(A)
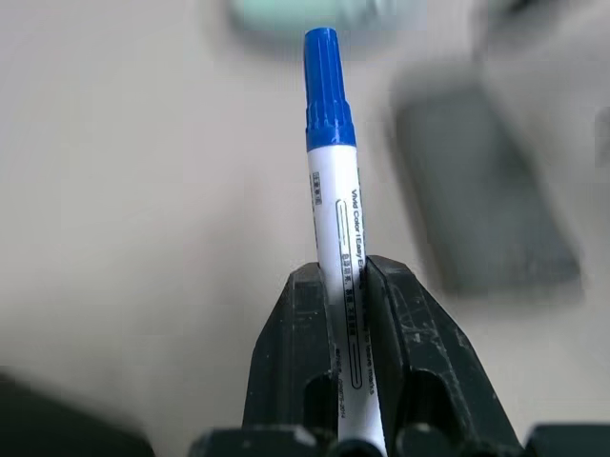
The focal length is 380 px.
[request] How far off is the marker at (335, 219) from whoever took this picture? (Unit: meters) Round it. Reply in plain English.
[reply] Depth: 0.10 m.
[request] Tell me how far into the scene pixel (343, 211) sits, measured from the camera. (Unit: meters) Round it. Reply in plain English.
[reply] It's about 0.10 m away.
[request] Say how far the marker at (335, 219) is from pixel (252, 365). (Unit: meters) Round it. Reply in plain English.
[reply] That's roughly 0.04 m.
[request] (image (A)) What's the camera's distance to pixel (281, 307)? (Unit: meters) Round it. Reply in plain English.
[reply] 0.08 m from the camera.
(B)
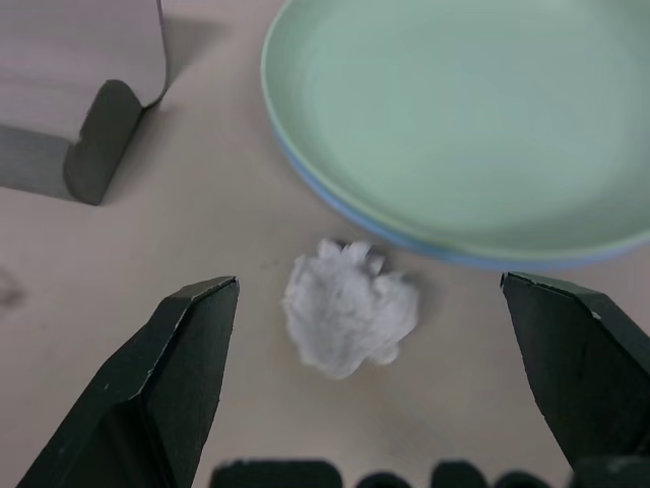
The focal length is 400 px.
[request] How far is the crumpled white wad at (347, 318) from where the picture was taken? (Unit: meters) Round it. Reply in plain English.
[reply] Estimated at 0.14 m.
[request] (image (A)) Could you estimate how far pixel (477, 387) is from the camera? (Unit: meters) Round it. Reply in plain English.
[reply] Approximately 0.06 m.
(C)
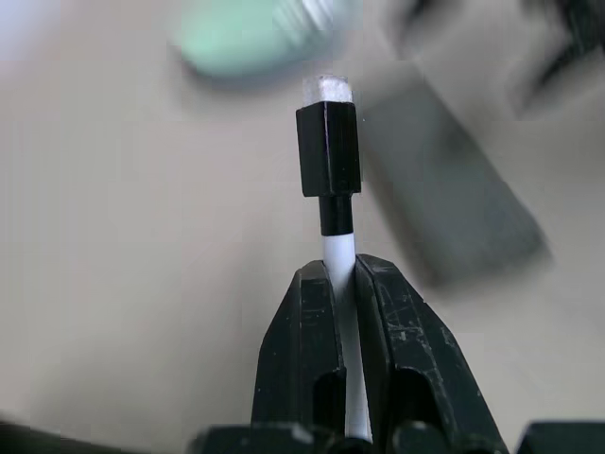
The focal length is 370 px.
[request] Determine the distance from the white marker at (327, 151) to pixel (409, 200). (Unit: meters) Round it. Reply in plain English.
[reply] Around 0.14 m.
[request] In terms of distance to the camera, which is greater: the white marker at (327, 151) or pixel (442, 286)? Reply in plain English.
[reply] The farther one is pixel (442, 286).
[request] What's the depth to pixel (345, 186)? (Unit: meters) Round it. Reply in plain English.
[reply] It's roughly 0.10 m from the lens.
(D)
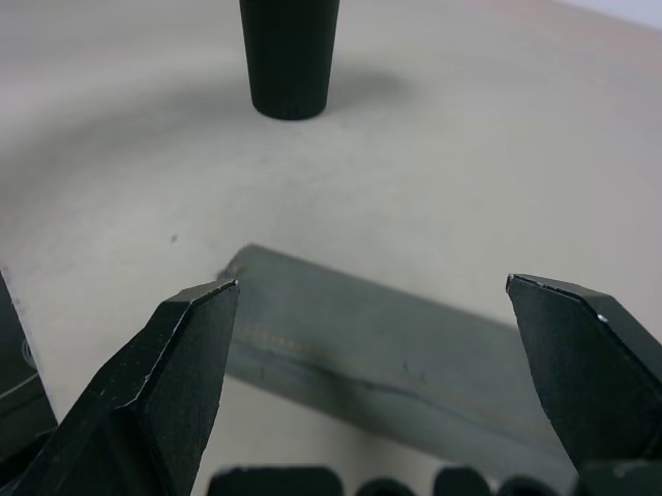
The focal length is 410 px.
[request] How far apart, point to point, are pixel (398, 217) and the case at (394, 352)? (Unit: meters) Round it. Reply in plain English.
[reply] Roughly 0.09 m in a straight line.
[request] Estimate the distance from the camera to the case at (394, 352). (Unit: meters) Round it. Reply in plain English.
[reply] About 0.17 m.
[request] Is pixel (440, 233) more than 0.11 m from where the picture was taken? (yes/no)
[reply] yes
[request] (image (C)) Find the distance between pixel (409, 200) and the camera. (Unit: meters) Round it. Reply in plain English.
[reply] Around 0.22 m.
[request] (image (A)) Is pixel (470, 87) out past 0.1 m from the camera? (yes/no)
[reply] yes
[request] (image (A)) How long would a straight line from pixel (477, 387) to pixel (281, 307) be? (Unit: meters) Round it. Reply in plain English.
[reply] Straight line: 0.04 m.
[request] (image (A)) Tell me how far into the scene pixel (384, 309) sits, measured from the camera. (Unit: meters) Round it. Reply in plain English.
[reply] Pixel (384, 309) sits about 0.08 m away.
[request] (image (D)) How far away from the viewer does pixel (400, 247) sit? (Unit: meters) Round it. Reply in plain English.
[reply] That's 0.21 m.
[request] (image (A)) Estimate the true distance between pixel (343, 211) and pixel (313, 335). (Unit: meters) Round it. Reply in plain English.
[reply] Roughly 0.04 m in a straight line.
